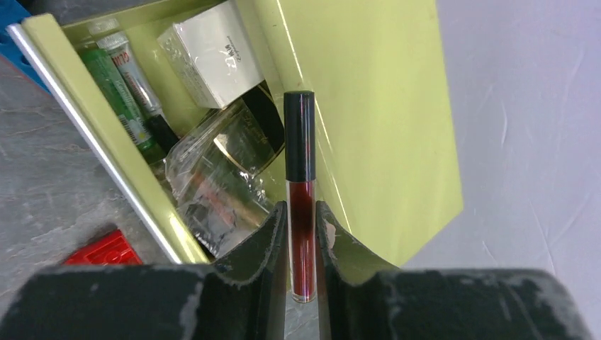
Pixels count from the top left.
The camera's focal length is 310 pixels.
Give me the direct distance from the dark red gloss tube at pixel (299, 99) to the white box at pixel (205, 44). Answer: ~0.11 metres.
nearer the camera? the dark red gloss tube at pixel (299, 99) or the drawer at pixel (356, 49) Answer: The dark red gloss tube.
